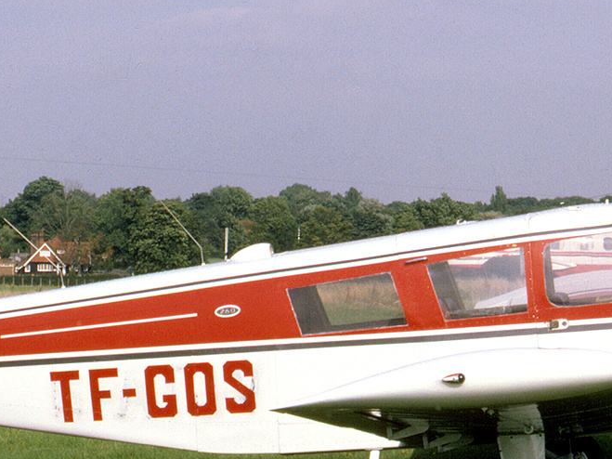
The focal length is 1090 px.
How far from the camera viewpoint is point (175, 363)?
339 inches

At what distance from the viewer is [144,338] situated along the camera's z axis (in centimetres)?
869

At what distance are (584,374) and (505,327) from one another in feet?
4.87

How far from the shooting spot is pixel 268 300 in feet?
27.6

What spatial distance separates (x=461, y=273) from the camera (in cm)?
791

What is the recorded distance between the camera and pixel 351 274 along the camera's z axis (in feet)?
27.0

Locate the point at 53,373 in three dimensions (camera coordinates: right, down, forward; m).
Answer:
(-2.01, 1.16, 8.91)

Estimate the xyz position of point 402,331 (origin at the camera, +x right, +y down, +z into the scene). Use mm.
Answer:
(714, 749, 7998)

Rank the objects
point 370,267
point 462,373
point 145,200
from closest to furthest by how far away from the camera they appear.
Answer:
point 462,373 < point 370,267 < point 145,200

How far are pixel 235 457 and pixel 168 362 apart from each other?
2.89 meters

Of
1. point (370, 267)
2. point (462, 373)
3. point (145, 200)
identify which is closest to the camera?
point (462, 373)

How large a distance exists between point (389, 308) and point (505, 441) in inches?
51.8

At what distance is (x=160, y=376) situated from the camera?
8.63 metres

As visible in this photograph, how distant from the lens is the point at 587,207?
318 inches

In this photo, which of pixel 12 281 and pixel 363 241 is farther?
pixel 12 281

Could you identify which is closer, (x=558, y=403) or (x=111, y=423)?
(x=558, y=403)

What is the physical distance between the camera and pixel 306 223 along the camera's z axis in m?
44.7

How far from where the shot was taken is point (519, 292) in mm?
7763

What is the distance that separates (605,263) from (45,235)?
2392 inches

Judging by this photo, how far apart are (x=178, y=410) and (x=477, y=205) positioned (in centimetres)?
2875

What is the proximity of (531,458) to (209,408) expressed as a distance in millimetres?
2570

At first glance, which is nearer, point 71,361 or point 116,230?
point 71,361

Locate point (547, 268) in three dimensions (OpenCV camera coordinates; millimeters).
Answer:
(1739, 281, 7767)
